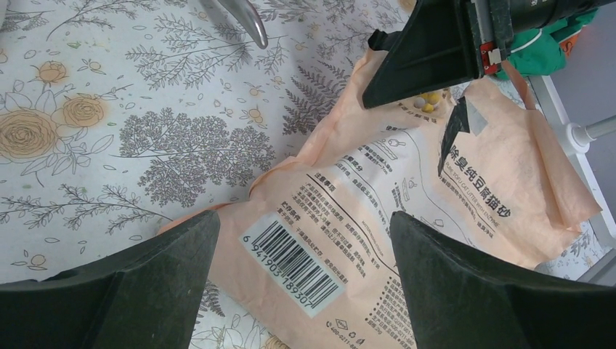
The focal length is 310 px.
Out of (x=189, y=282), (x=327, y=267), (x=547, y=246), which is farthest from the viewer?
(x=547, y=246)

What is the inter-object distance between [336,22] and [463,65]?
227mm

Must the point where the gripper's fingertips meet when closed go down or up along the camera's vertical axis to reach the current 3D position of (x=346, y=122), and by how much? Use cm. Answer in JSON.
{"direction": "up", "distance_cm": 6.4}

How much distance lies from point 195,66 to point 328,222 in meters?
0.20

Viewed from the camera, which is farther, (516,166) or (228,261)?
(516,166)

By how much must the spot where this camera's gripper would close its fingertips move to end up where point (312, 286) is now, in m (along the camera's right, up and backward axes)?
(0.004, -0.052, -0.055)

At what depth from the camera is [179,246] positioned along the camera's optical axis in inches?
4.14

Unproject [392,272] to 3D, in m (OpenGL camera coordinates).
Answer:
(0.059, -0.067, -0.220)

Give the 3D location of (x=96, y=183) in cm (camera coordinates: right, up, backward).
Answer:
(-16.2, -0.4, -23.6)

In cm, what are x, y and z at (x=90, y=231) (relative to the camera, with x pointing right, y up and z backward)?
(-16.0, -3.9, -22.5)

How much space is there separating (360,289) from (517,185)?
19.5 cm

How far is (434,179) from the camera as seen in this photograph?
0.26 meters

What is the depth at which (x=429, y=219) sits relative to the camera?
0.26 m

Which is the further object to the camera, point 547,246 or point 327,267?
point 547,246

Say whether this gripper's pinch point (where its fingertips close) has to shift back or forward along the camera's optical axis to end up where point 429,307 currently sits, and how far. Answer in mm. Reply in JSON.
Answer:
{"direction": "back", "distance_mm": 46}

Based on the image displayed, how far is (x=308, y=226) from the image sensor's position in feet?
0.67

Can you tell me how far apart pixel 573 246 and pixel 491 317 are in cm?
54.0

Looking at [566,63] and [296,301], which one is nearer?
[296,301]

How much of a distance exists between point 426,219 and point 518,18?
155 millimetres

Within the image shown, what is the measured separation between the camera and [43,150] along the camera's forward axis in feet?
0.75

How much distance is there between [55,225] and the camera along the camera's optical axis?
0.22 metres

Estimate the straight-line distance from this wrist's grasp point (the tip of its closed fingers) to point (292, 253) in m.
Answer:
0.07

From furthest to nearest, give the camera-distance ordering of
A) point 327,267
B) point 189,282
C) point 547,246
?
point 547,246
point 327,267
point 189,282

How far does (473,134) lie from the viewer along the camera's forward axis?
0.941ft

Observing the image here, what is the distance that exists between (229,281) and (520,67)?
536 mm

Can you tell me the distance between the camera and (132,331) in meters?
0.08

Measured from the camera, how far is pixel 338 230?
0.674ft
